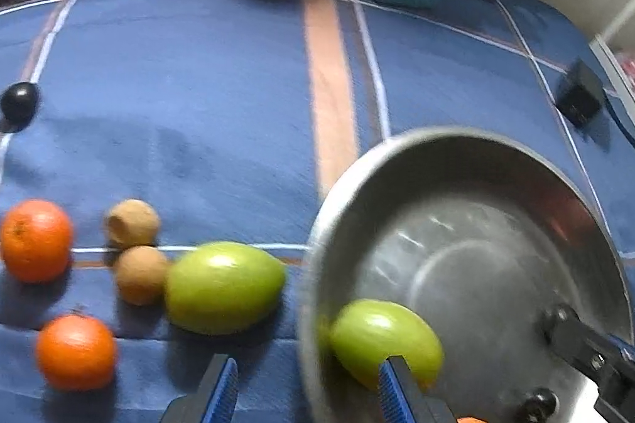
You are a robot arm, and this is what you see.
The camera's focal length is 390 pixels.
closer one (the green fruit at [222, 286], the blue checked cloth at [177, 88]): green fruit
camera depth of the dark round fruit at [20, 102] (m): 0.173
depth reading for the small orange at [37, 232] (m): 0.142
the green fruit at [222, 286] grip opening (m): 0.047
